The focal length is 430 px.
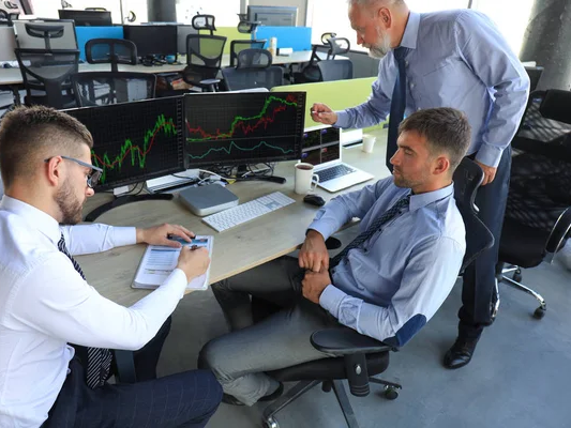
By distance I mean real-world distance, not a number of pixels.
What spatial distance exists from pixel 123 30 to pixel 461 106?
4.84m

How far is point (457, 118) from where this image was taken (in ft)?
4.63

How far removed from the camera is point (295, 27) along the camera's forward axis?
6909 mm

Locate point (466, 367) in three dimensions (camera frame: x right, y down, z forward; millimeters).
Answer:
(912, 774, 2149)

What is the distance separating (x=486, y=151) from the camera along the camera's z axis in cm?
186

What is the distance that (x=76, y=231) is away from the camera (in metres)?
1.53

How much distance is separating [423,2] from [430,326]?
5.71m

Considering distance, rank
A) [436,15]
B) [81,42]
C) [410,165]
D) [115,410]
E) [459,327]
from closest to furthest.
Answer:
1. [115,410]
2. [410,165]
3. [436,15]
4. [459,327]
5. [81,42]

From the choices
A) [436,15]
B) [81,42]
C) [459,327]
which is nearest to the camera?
[436,15]

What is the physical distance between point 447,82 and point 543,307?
1526mm

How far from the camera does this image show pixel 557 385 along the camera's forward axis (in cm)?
207

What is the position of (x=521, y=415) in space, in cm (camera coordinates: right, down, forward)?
(106, 91, 191)

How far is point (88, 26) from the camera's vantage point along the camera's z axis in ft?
17.8

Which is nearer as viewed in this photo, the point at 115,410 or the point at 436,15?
the point at 115,410

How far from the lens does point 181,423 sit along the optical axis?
1.32 meters

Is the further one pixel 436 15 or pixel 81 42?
pixel 81 42

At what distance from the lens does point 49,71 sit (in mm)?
4096

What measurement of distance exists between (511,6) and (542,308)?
15.6ft

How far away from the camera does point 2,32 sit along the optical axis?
4620 millimetres

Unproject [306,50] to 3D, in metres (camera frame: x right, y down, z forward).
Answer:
(0.36, -2.76, 7.25)

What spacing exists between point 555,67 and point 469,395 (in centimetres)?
360

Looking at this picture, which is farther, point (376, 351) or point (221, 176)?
point (221, 176)

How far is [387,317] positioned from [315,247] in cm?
40
